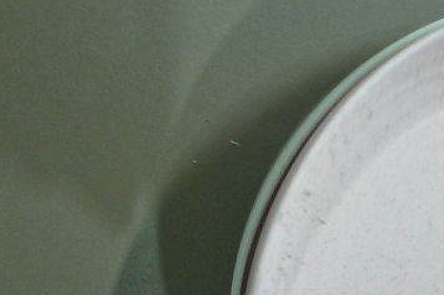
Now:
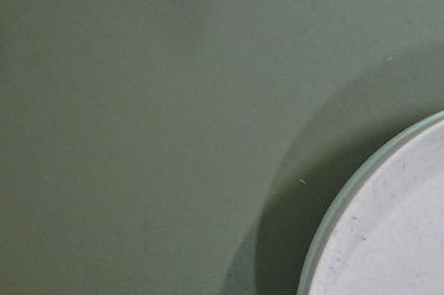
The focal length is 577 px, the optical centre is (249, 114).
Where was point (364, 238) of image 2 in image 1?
[322, 222]
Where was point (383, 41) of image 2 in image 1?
out of view
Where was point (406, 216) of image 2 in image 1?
[378, 185]
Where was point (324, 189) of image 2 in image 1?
[261, 157]
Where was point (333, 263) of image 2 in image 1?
[281, 262]
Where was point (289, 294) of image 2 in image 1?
out of view
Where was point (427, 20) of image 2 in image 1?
out of view
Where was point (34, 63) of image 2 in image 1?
out of view
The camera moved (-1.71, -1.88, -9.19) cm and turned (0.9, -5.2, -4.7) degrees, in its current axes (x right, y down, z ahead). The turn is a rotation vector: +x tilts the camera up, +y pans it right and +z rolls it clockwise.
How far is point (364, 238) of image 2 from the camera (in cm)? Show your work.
Same point in image 1: (322, 222)
Lens distortion: small
With the camera's turn undone = (322, 222) rotated by (-0.9, 5.2, 4.7) degrees = (367, 241)
Disparity in x = 367 - 364 = 3 px, too small to triangulate
Estimated depth: about 29.4 cm
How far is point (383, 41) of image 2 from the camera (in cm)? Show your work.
Same point in image 1: out of view, so can't triangulate
Estimated depth: about 29.6 cm
